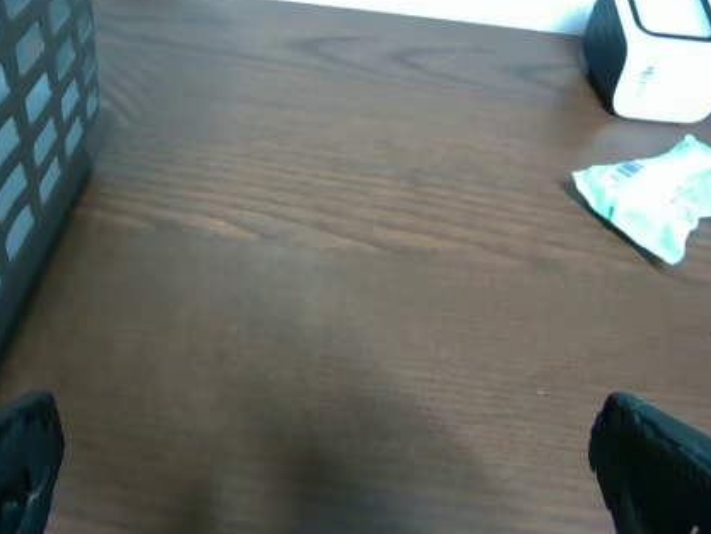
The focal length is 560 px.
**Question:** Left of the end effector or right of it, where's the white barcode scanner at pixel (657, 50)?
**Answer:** Right

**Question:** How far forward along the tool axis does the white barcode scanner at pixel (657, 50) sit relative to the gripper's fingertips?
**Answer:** About 364 mm

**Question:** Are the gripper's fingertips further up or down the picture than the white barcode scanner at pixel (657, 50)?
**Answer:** Down

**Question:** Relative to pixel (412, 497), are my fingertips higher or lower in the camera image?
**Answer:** Higher

